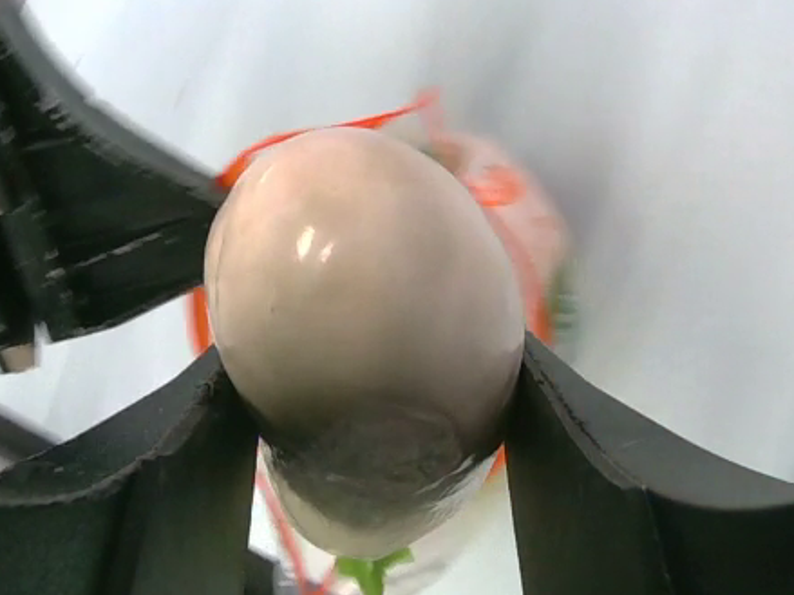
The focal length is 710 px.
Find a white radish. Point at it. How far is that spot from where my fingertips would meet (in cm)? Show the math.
Where the fingertips would meet: at (384, 343), depth: about 14.9 cm
White radish: at (360, 299), depth: about 10.2 cm
Forward = object depth - fingertip depth = 10.2 - 14.9 = -4.7 cm
Right of the fingertips: about -0.3 cm
Down from the fingertips: about -1.2 cm
Total distance = sqrt(forward^2 + right^2 + down^2) = sqrt((-4.7)^2 + (-0.3)^2 + (-1.2)^2) = 4.9 cm
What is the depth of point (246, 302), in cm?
10.7
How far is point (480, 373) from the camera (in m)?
0.116
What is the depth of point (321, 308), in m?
0.103
